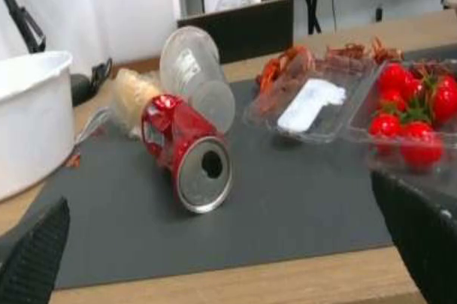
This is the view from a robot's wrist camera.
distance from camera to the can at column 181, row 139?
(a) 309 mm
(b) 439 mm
(a) 309 mm
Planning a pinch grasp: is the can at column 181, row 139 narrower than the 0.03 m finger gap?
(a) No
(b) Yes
(a) No
